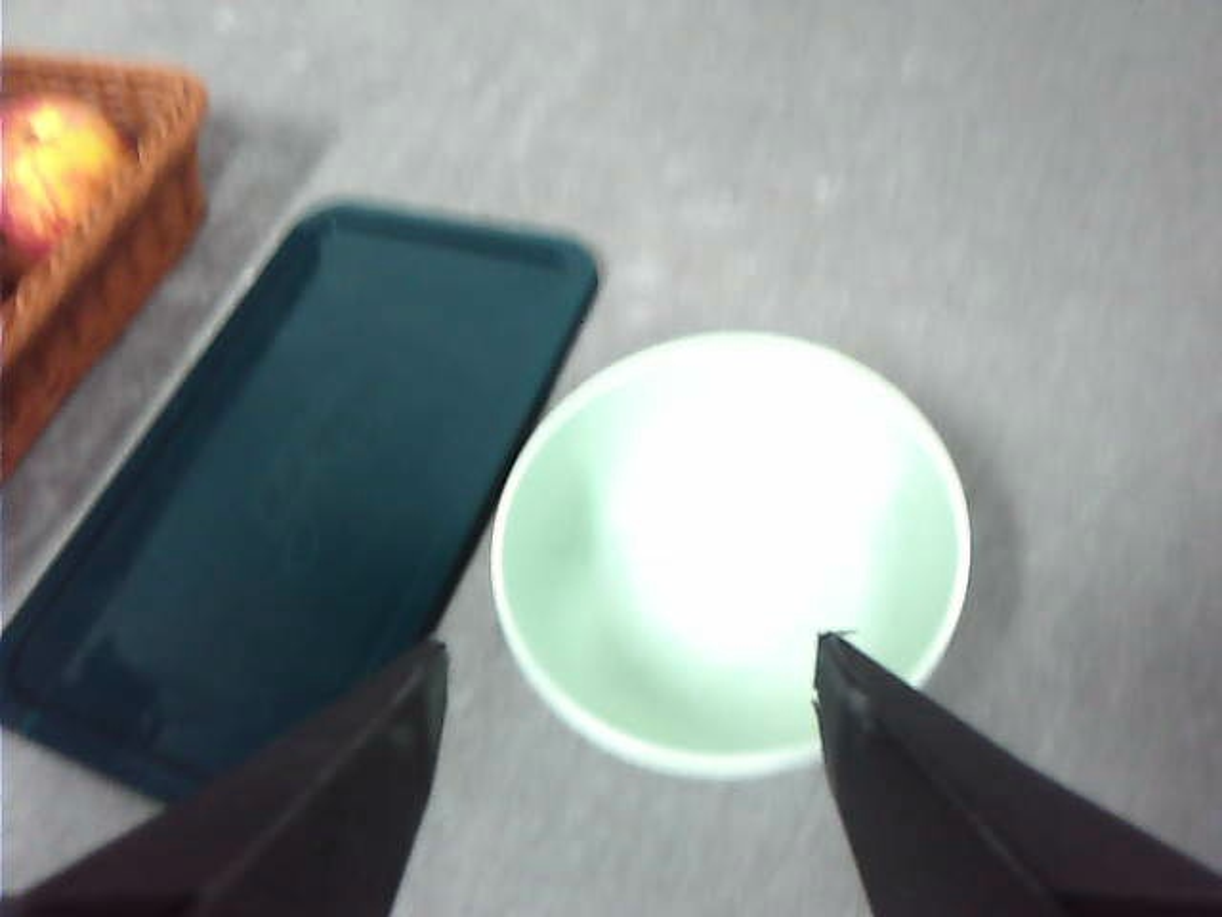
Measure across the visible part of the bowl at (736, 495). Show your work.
True size ~ 14.6 cm
Edges: (536, 690), (919, 411)
Size in the image = sqrt((919 - 536)**2 + (690 - 411)**2) = 474 px
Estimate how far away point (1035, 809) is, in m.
0.079
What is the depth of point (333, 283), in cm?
40.3
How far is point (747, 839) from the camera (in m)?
0.259
